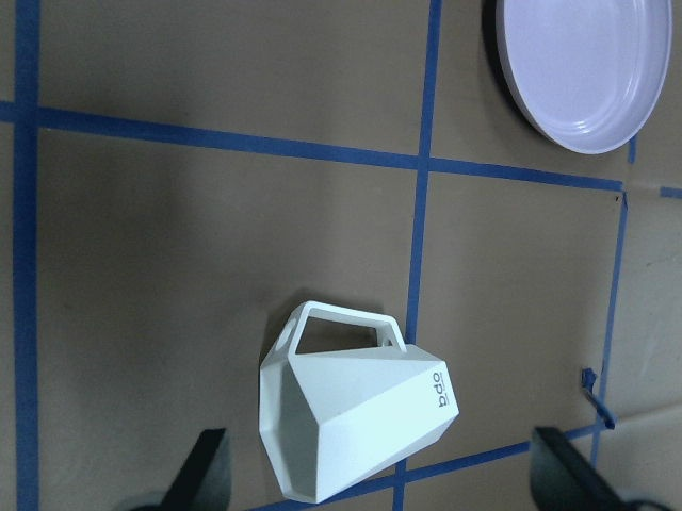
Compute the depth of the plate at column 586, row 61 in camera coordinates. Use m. ~0.419 metres
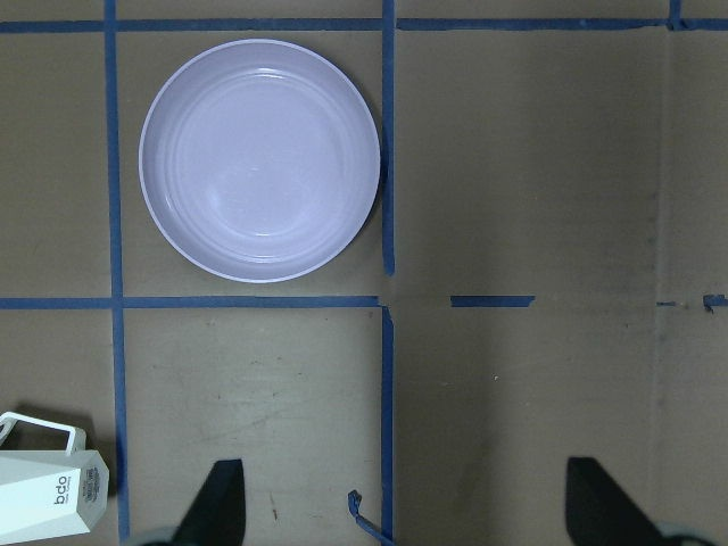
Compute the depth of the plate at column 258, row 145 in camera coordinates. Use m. ~0.454 metres
